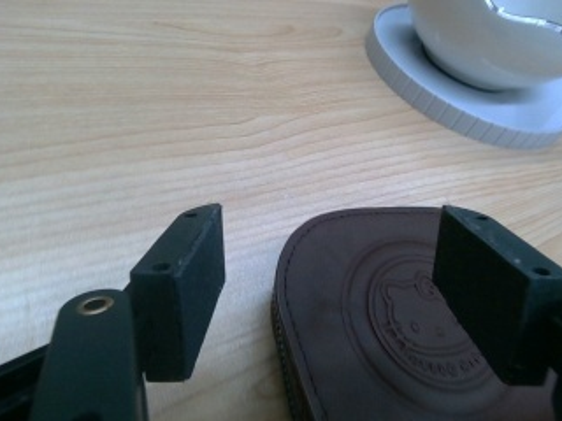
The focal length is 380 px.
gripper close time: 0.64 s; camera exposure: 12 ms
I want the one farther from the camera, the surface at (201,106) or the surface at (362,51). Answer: It would be the surface at (362,51).
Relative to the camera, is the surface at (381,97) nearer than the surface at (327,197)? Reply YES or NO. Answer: NO.
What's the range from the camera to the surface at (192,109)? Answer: Close to 8.0 inches.
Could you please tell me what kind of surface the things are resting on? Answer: They are resting on a light surface with a wood grain.
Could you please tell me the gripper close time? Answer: 0.64 s
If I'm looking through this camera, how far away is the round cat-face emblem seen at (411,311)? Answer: Close to 5.0 inches.
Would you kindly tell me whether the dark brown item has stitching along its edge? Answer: Yes, there is stitching along its edge.
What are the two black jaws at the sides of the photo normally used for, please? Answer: Gripping and holding objects
